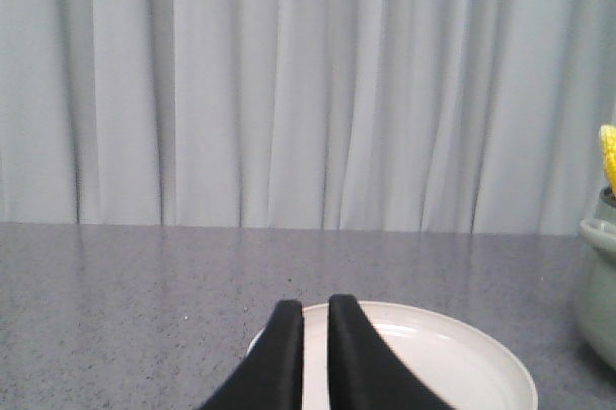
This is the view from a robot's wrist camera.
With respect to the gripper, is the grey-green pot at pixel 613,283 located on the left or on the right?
Should be right.
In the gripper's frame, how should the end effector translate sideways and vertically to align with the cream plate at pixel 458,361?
In the gripper's own frame, pointing the fingers straight at the cream plate at pixel 458,361 calls for a shift of 4.6 inches right and 7.4 inches down.
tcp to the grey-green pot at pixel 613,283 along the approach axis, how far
Around 9.0 inches to go.
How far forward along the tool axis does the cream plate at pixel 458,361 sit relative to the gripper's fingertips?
It's 8.7 inches.
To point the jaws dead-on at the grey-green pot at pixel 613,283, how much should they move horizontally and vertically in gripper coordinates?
It's 9.0 inches right and 4.9 inches down in the gripper's frame.
